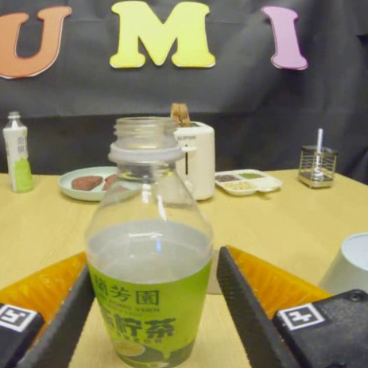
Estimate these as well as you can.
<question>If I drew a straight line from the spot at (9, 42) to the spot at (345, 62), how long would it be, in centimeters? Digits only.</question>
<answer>129.7</answer>
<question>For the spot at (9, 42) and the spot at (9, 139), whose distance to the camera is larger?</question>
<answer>spot at (9, 42)</answer>
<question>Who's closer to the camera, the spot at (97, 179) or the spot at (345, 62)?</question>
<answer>spot at (97, 179)</answer>
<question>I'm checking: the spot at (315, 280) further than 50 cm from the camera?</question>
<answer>no</answer>
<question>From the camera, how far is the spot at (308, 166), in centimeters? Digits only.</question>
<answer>60.0</answer>
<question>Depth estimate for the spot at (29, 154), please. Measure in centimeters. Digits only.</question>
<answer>71.4</answer>
